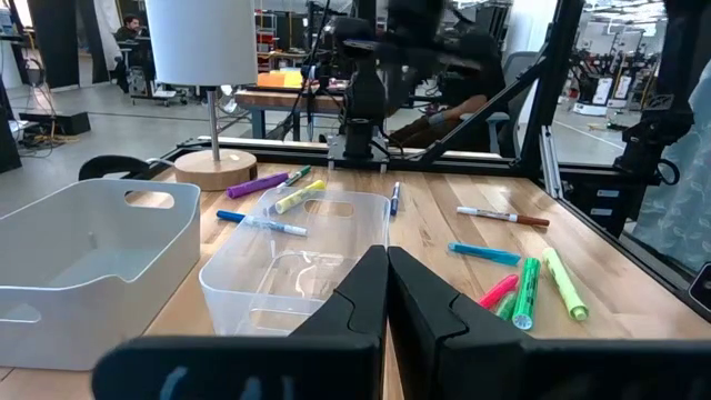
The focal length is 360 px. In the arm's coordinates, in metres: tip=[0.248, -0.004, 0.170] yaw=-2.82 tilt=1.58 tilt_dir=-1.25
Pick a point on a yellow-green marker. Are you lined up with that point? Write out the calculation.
Yellow-green marker: pixel (576, 306)
Spot straight below the gripper: below the picture
Offset right in the picture ≈ 0.210 m
Offset up in the picture ≈ 0.200 m
Picture right, in the arm's axes = (cos(yaw), sin(yaw)) = (cos(-2.82), sin(-2.82)) = (-0.949, -0.316)
Picture up, in the arm's axes = (-sin(yaw), cos(yaw)) = (0.316, -0.949)
Move = offset right * picture right + offset up * picture up = 0.210 * (-0.949, -0.316) + 0.200 * (0.316, -0.949) = (-0.136, -0.256) m
New position = tip + move = (0.248, -0.004) + (-0.136, -0.256) = (0.112, -0.260) m
Length of the move = sqrt((-0.136)^2 + (-0.256)^2) = 0.290 m
Lined up (within 0.02 m)? 0.290 >= 0.02, so no
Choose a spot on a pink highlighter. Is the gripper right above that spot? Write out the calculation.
Pink highlighter: pixel (504, 287)
Spot straight below the gripper: below the picture
Offset right in the picture ≈ 0.153 m
Offset up in the picture ≈ 0.236 m
Picture right, in the arm's axes = (cos(yaw), sin(yaw)) = (cos(-2.82), sin(-2.82)) = (-0.949, -0.316)
Picture up, in the arm's axes = (-sin(yaw), cos(yaw)) = (0.316, -0.949)
Move = offset right * picture right + offset up * picture up = 0.153 * (-0.949, -0.316) + 0.236 * (0.316, -0.949) = (-0.071, -0.272) m
New position = tip + move = (0.248, -0.004) + (-0.071, -0.272) = (0.177, -0.276) m
Length of the move = sqrt((-0.071)^2 + (-0.272)^2) = 0.281 m
Lined up (within 0.02 m)? 0.281 >= 0.02, so no
